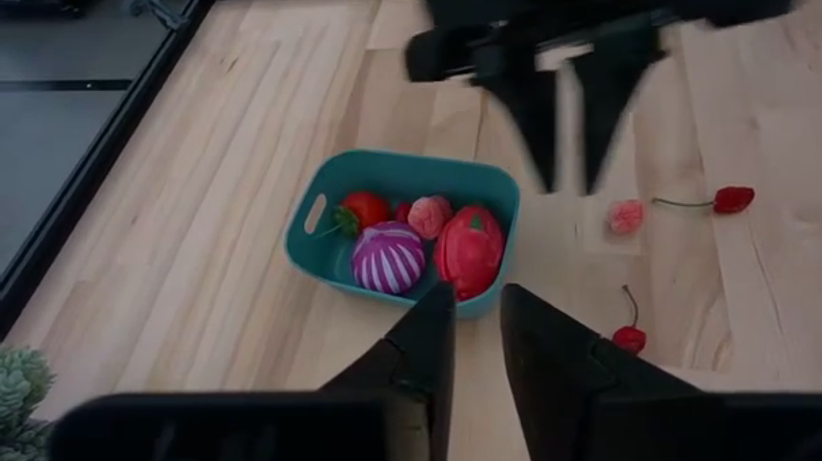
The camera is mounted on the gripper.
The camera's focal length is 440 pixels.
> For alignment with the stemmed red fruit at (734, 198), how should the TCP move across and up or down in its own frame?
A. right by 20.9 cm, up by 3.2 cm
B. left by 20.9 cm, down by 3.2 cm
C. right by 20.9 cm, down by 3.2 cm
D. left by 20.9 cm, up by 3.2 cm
C. right by 20.9 cm, down by 3.2 cm
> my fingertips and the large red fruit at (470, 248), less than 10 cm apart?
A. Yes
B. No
B. No
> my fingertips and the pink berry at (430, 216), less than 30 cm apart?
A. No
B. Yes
B. Yes
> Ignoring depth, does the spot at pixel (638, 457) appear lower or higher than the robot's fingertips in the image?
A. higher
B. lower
B. lower
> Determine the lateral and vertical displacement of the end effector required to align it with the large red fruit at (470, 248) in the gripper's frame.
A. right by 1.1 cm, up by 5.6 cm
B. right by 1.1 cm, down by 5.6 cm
B. right by 1.1 cm, down by 5.6 cm
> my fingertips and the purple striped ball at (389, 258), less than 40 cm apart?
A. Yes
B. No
A. Yes
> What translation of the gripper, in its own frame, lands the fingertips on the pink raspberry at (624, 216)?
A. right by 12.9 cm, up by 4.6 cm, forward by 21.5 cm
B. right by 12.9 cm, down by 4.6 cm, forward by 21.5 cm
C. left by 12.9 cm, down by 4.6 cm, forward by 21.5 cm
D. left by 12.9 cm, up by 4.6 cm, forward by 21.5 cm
B. right by 12.9 cm, down by 4.6 cm, forward by 21.5 cm
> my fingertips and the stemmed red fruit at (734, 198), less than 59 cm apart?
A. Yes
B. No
A. Yes
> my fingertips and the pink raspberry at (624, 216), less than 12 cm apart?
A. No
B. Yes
A. No
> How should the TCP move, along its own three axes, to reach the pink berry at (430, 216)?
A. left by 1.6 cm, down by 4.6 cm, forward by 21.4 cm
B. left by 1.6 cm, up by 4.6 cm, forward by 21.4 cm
A. left by 1.6 cm, down by 4.6 cm, forward by 21.4 cm
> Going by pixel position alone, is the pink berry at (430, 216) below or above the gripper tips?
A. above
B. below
A. above
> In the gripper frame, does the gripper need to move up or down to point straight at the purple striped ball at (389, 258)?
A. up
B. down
B. down
